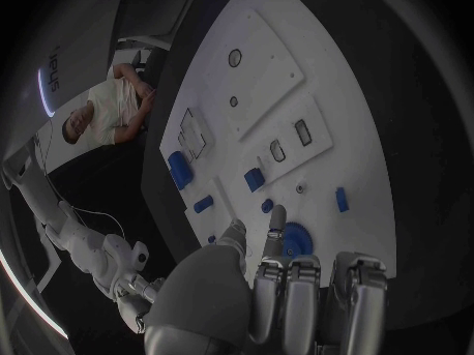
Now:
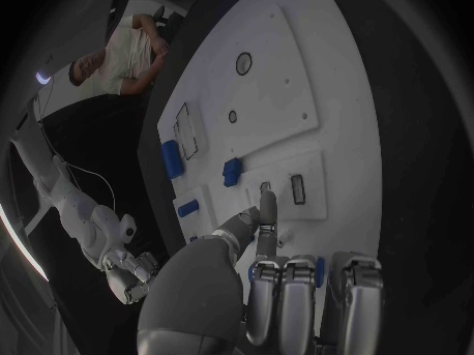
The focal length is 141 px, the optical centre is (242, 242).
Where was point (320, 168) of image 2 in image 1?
[315, 106]
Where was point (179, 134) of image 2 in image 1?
[184, 141]
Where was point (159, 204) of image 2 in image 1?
[170, 227]
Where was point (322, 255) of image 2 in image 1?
[339, 184]
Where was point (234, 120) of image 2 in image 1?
[235, 104]
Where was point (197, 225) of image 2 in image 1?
[213, 222]
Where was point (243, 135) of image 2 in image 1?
[246, 111]
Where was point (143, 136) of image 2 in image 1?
[145, 167]
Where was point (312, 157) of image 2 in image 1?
[306, 102]
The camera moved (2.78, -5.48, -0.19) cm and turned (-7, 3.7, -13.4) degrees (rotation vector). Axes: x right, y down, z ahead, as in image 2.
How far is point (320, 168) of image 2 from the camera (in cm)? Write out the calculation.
Match in image 1: (315, 106)
Lens distortion: too large to triangulate
Depth ~ 10.3 cm
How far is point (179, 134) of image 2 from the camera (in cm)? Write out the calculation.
Match in image 1: (184, 141)
Lens distortion: too large to triangulate
Depth ~ 20.7 cm
